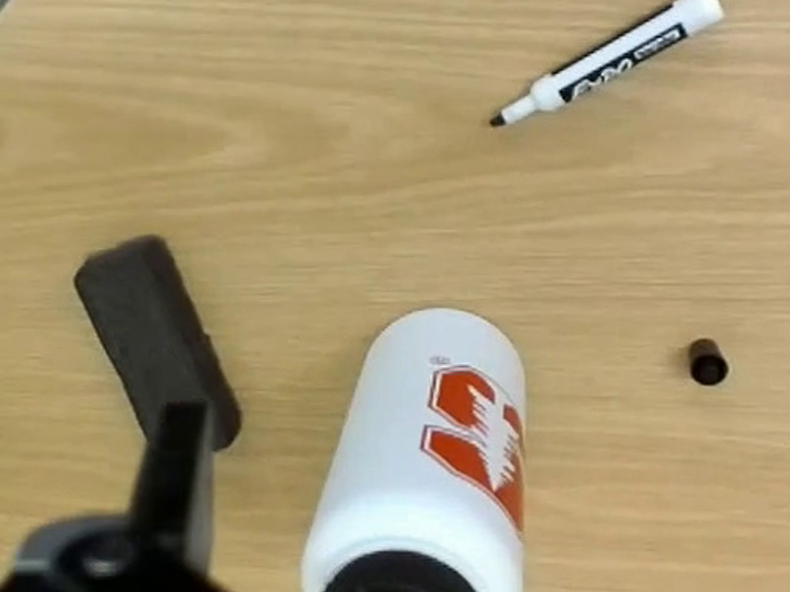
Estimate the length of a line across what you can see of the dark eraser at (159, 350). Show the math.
Physical span: about 5.4 cm
Edge pixels: (116, 370), (204, 331)
Apparent span = sqrt((204 - 116)^2 + (370 - 331)^2) = 96 px
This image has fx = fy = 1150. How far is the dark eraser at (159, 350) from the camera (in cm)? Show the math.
Depth = focal length * physical span / apparent span = 1150 * 5.4 / 96 = 64.7 cm
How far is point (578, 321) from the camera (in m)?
0.616
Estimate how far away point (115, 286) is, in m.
0.633
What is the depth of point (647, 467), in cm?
64.1
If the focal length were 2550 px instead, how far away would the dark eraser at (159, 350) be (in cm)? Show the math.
Depth = focal length * physical span / apparent span = 2550 * 5.4 / 96 = 143.4 cm
